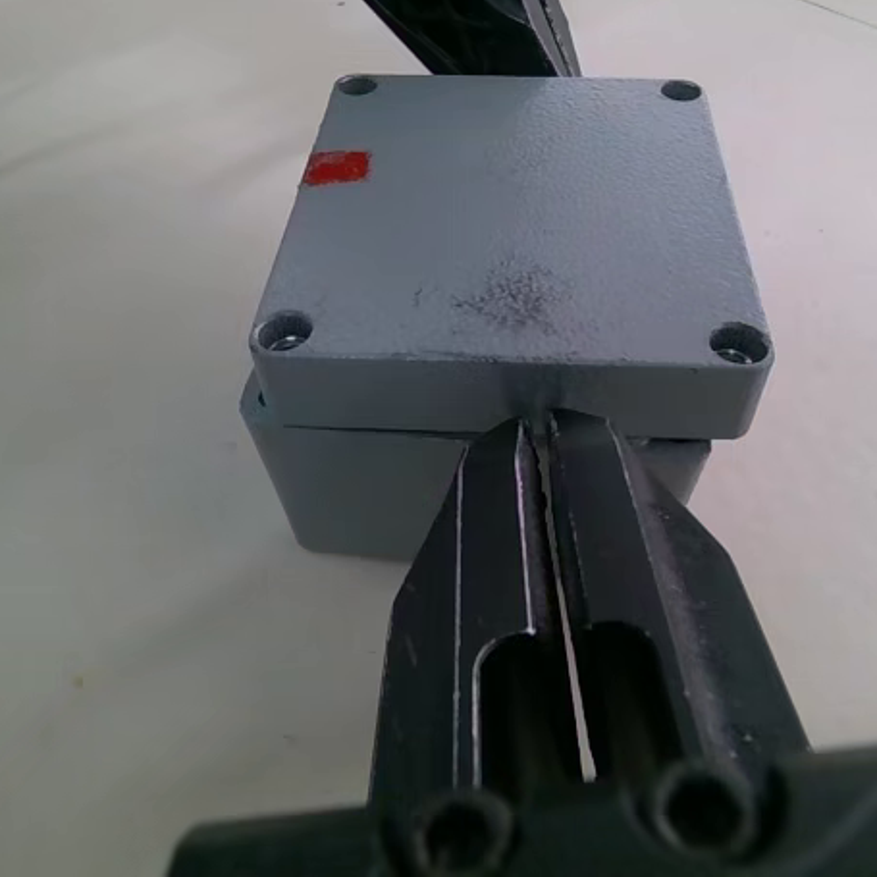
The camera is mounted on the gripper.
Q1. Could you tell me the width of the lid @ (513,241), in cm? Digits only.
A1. 6.7

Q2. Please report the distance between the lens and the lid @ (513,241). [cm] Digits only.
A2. 10.9

